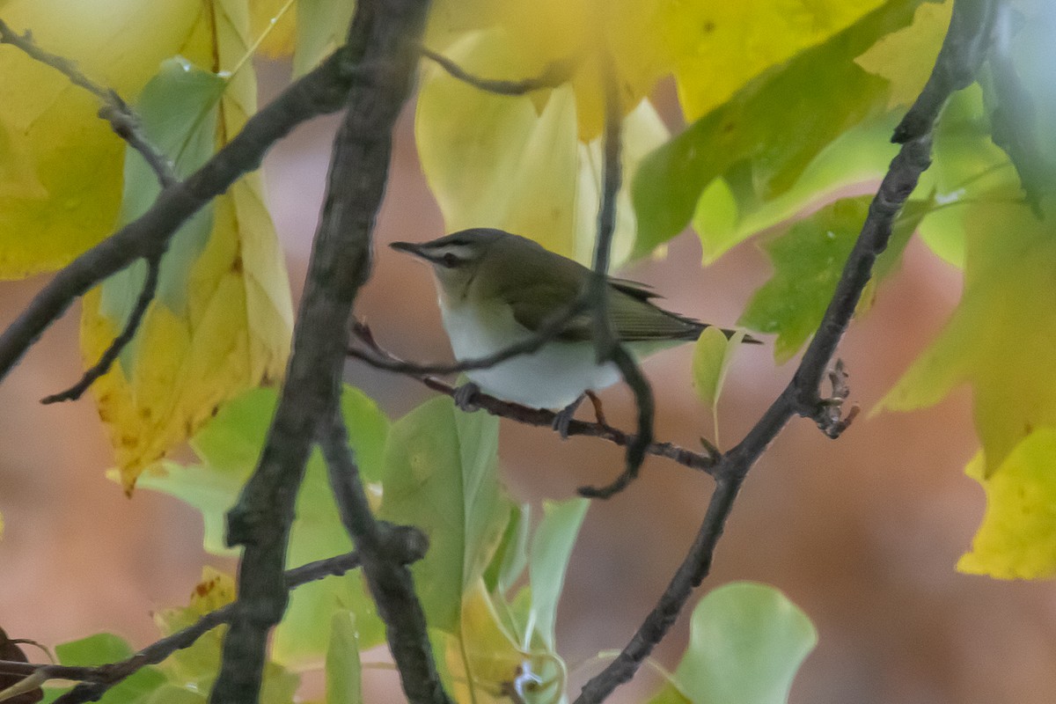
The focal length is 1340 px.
Query: Which is closer to the camera if you compare the blurred leaf near <311, 509> and the bird near <529, 301>?
Result: The blurred leaf, I think.
Query: Longest side of the bird near <529, 301> — how long? No need to be exact.
Result: That's around 14cm.
Query: Judging by the image, how wide do you think the bird near <529, 301> is? No need to be exact.
Result: My estimate is 6cm.
